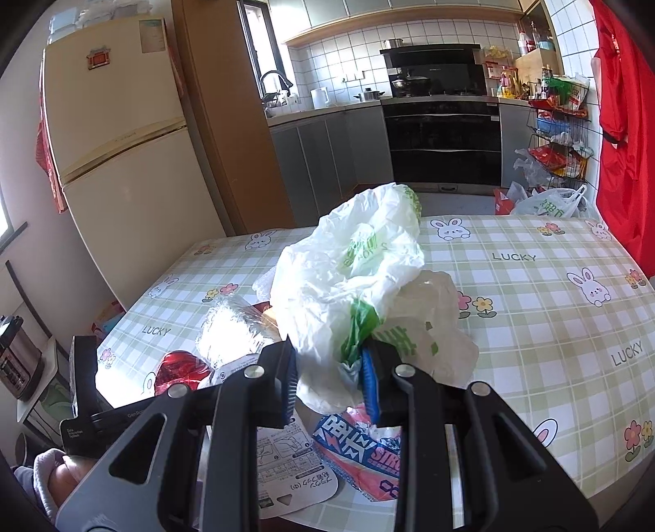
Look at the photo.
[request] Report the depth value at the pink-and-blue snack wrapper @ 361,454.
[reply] 16.8 centimetres
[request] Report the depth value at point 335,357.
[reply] 9.7 centimetres
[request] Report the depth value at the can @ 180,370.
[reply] 25.5 centimetres
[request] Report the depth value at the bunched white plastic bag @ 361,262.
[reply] 11.6 centimetres
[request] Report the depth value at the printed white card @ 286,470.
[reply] 17.4 centimetres
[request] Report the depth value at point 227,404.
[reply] 6.0 centimetres
